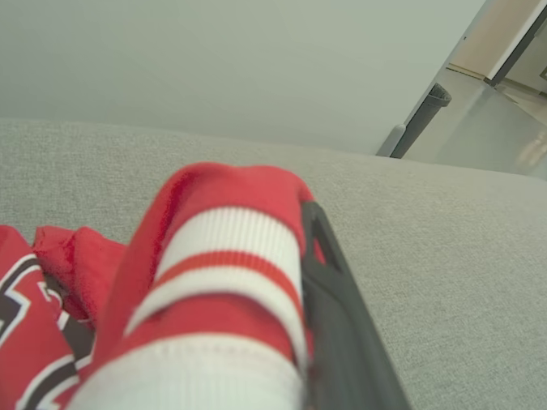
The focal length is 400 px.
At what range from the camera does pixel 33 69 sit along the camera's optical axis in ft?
1.951

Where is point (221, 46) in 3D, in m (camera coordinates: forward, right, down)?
(0.698, -0.093, -0.285)

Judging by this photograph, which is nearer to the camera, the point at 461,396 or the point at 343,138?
the point at 461,396

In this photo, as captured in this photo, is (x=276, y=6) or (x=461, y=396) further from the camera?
(x=276, y=6)

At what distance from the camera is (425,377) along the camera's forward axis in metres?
0.262

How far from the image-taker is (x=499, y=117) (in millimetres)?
3031

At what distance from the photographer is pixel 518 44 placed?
3640 mm

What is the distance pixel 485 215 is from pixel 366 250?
24.3 cm

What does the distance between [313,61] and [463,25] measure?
415 mm

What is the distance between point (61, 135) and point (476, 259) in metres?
0.395

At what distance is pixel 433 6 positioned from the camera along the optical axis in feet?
2.765

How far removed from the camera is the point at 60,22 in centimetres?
56.4

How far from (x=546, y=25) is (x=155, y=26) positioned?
426.9cm

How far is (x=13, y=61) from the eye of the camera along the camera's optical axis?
0.574 m

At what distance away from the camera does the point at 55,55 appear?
0.594m

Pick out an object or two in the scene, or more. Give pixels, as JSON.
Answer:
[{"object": "red numbered jersey", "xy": [4, 341]}]

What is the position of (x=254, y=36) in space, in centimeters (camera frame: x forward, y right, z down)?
(71.2, -3.5, -31.0)

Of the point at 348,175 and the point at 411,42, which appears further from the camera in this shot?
the point at 411,42
